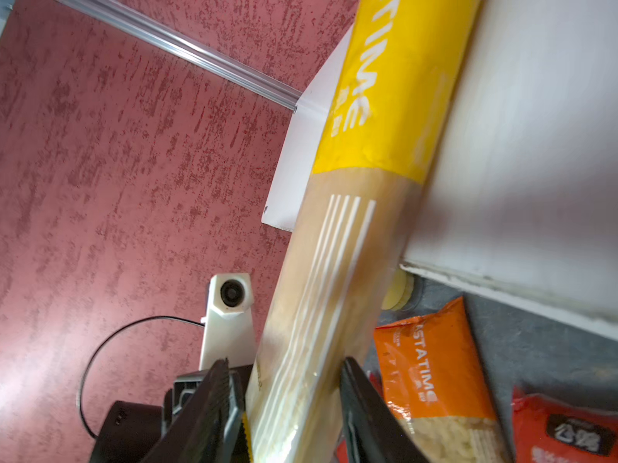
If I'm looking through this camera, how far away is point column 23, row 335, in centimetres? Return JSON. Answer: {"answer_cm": 46.9}
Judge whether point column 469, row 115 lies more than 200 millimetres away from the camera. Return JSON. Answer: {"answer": false}
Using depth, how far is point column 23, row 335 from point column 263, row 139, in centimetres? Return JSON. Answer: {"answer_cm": 64.3}
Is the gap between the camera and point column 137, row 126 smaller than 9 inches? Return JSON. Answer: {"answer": false}
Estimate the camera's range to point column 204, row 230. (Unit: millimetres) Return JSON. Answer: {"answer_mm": 590}
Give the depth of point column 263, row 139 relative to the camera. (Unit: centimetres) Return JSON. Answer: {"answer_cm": 63.8}
